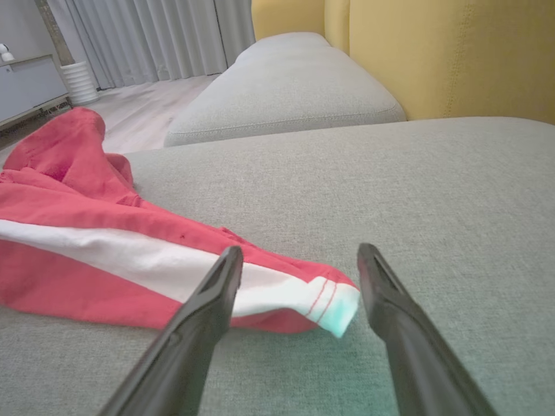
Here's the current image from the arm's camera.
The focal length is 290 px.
Prompt: Tell me which of the spot at (511, 260) and the spot at (250, 297) is more distant from the lens.
Response: spot at (511, 260)

Prompt: How far back from the lens is the spot at (327, 286)? (Unit: centimeters)
Response: 12.6

Prompt: Check which of the spot at (373, 44) and the spot at (350, 219) is farther from the camera.
Response: spot at (373, 44)

Prompt: does the spot at (282, 34) exceed 100 centimetres in distance from the camera
Response: Yes.

Prompt: How far is the spot at (226, 170) from me, looking through this camera? (Unit: centimeters)
Response: 32.0

Prompt: What's the spatial distance between the spot at (373, 44) and the spot at (226, 170)? (Unit: centimeters)
Response: 90.3

